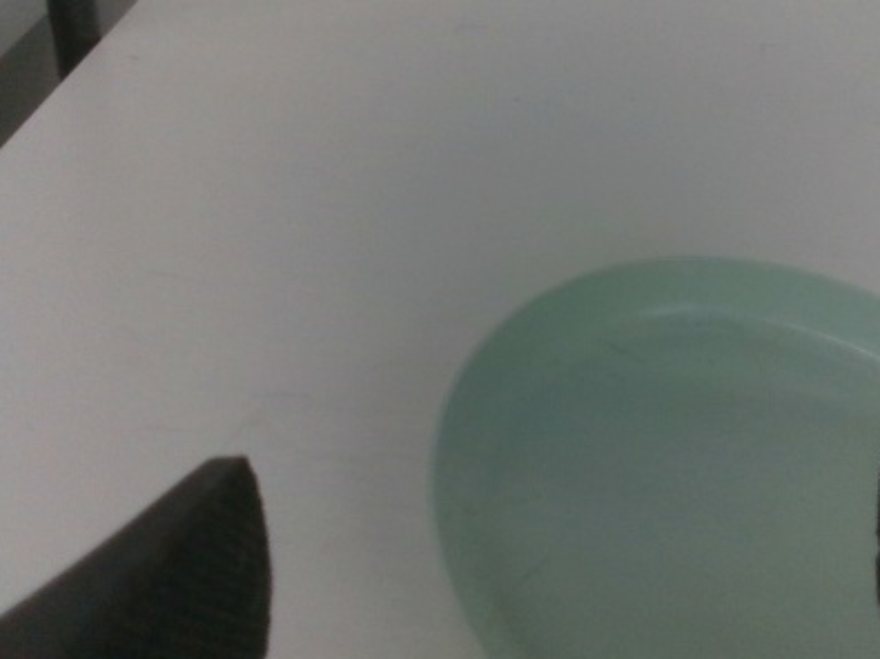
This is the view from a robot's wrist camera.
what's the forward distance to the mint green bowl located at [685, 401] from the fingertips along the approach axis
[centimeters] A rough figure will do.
16

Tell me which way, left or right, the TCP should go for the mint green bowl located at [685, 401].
right

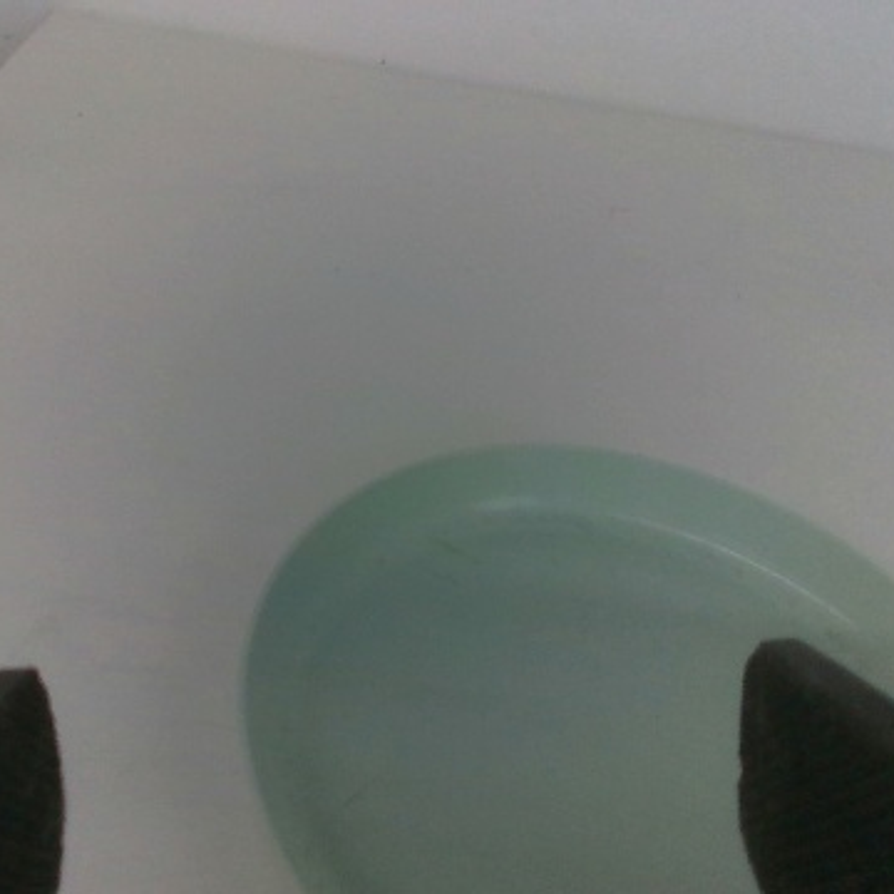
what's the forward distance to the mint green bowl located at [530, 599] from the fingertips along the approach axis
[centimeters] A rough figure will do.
17

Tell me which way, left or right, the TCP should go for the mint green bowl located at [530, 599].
right

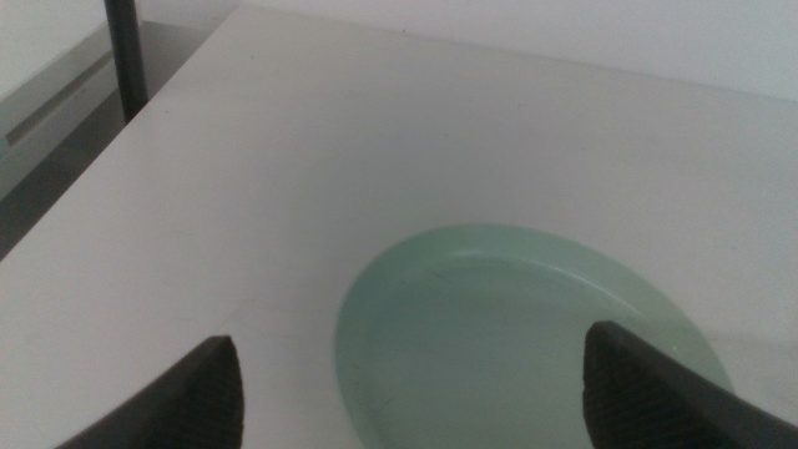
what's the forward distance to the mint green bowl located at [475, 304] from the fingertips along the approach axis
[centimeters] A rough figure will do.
16

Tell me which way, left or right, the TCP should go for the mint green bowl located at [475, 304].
right

